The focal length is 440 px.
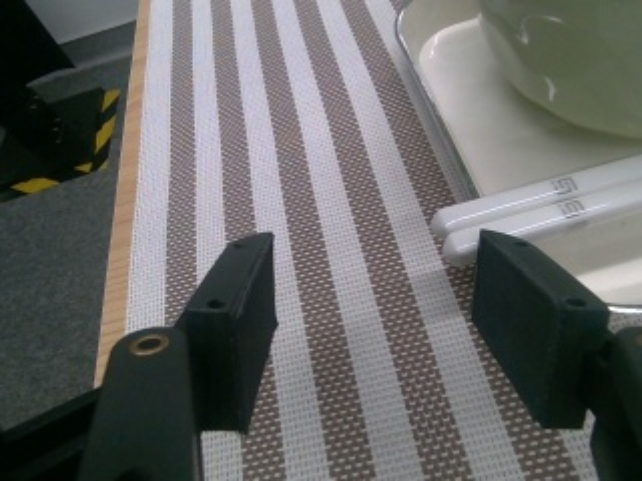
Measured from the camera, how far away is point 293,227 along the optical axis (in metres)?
0.151

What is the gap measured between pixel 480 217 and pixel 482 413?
1.95 inches

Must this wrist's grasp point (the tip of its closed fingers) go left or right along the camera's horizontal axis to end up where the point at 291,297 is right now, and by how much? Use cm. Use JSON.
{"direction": "left", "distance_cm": 2.2}

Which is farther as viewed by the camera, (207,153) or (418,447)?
(207,153)

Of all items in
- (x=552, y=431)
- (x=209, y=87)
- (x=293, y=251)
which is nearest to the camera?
(x=552, y=431)

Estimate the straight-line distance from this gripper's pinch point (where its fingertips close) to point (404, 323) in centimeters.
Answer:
2.4

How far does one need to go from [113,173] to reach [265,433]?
1110 mm

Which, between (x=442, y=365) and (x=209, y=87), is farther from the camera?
(x=209, y=87)

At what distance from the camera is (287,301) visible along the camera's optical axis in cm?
13.6

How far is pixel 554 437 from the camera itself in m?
0.102

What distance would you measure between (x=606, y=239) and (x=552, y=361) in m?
0.072

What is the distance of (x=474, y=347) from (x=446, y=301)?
0.015 m

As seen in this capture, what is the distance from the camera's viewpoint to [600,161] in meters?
0.135

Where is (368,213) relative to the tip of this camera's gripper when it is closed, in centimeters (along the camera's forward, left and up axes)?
(3.5, -0.3, 1.6)

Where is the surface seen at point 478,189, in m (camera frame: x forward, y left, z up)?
(0.138, -0.050, 0.016)

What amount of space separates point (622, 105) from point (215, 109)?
15.2cm

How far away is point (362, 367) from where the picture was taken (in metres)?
0.121

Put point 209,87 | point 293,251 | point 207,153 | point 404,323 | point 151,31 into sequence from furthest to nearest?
1. point 151,31
2. point 209,87
3. point 207,153
4. point 293,251
5. point 404,323

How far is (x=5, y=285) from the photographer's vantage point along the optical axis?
3.182ft

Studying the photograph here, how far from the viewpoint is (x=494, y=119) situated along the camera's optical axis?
0.153 metres

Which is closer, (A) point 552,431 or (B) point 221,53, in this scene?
(A) point 552,431

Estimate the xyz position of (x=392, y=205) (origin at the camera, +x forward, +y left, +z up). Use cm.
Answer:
(14.7, -2.4, 1.2)

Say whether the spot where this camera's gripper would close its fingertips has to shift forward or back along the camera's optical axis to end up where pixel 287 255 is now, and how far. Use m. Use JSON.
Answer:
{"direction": "forward", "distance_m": 0.033}

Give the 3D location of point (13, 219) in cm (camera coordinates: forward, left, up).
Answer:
(107.7, 75.9, 5.2)

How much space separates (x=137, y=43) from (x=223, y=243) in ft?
0.501

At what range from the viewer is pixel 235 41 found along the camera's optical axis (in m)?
0.219

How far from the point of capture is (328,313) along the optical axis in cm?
13.1
